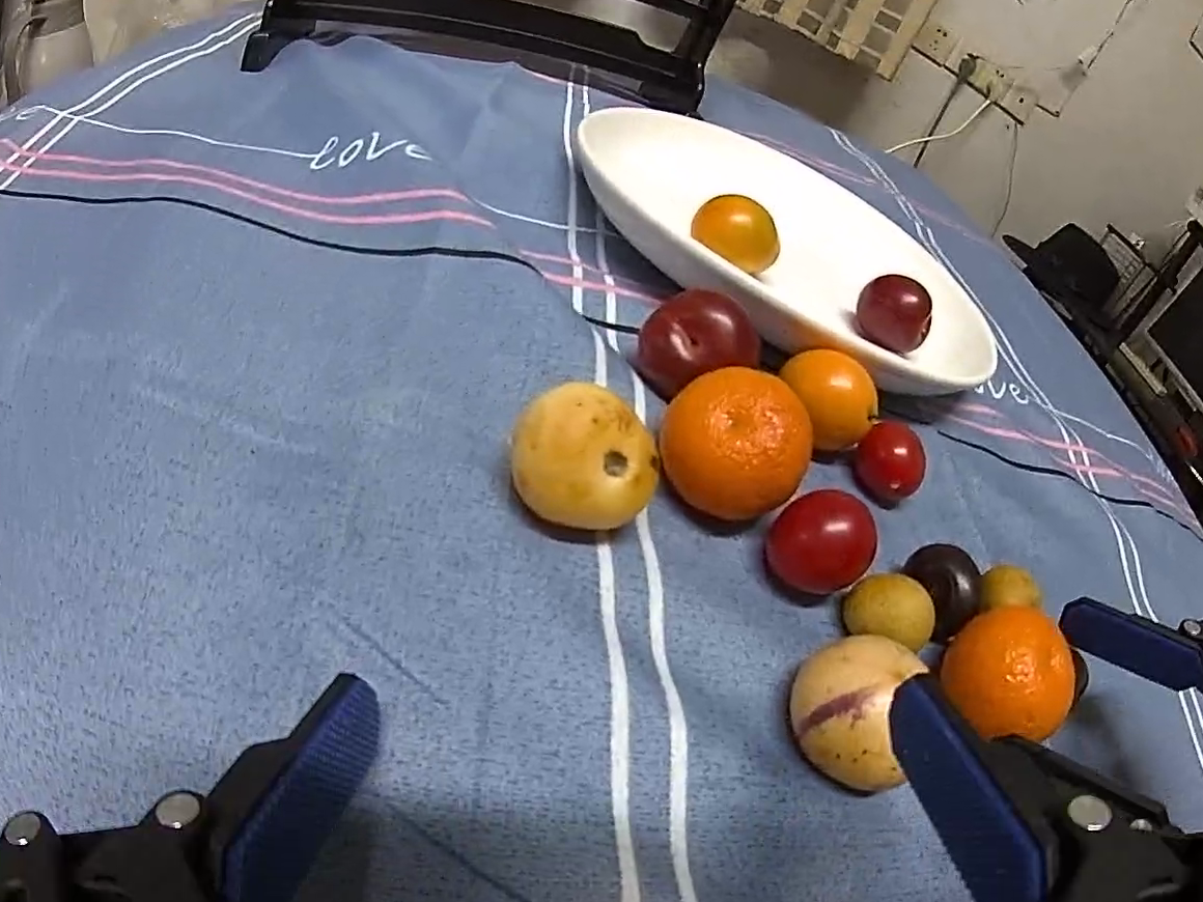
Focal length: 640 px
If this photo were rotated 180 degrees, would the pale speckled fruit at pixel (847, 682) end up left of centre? Yes
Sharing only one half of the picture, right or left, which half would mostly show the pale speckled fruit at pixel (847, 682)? Right
